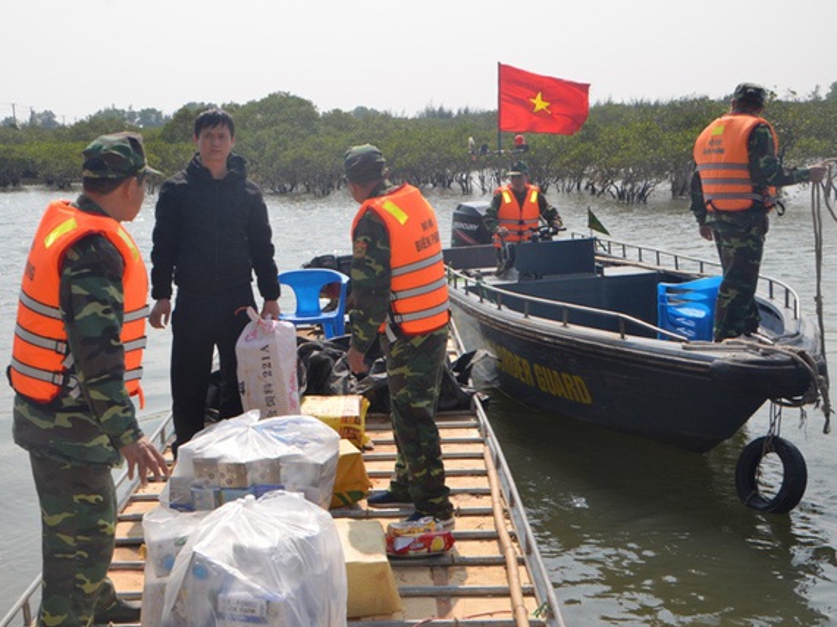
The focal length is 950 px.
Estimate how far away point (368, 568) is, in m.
3.60
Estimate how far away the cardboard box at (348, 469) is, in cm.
471.9
